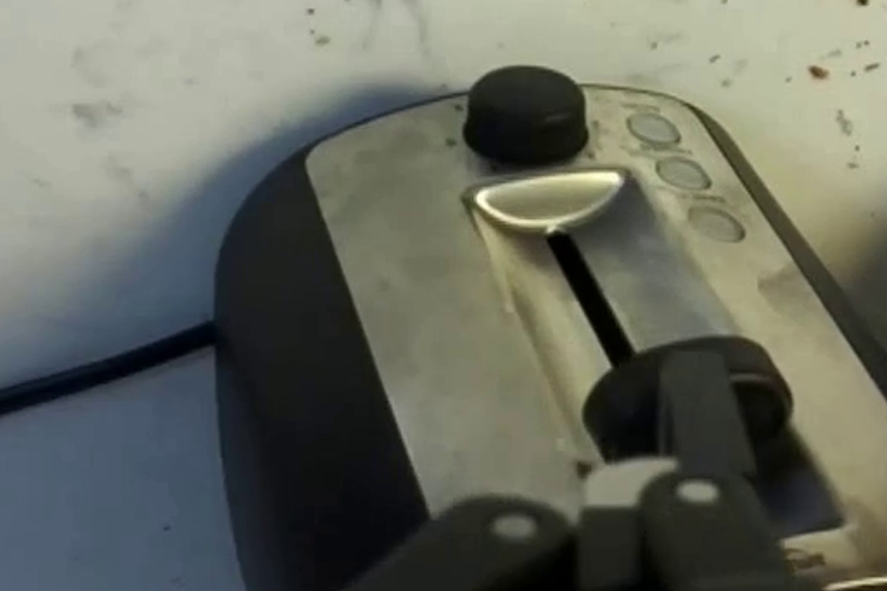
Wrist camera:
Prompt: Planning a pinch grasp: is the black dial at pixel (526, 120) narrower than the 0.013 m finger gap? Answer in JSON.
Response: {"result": false}

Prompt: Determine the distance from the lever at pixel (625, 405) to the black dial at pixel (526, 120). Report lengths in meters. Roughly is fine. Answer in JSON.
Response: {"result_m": 0.09}

